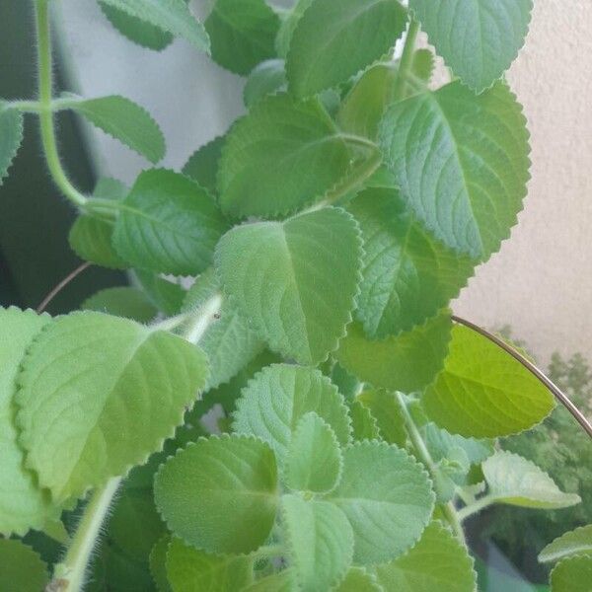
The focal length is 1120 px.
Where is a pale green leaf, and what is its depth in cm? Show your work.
Location: (101, 399)
Endpoints: (28, 460), (180, 337)
Span in pixels = sqrt((180 - 28)**2 + (460 - 337)**2) = 196 px
True span ~ 6.2 cm
Distance = focal length * true span / span in pixels = 1120 * 6.2 / 196 = 35.4 cm
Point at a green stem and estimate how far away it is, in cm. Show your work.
Location: (428, 464)
Endpoints: (397, 393), (464, 541)
Span in pixels = sqrt((464 - 397)**2 + (541 - 393)**2) = 162 px
True span ~ 6.9 cm
Distance = focal length * true span / span in pixels = 1120 * 6.9 / 162 = 47.7 cm
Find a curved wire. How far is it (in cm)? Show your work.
Location: (532, 371)
Endpoints: (453, 315), (591, 424)
Span in pixels = sqrt((591 - 453)**2 + (424 - 315)**2) = 176 px
True span ~ 6.6 cm
Distance = focal length * true span / span in pixels = 1120 * 6.6 / 176 = 42.0 cm
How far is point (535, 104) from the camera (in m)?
0.61
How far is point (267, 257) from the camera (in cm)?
39.1
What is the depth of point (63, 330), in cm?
37.0
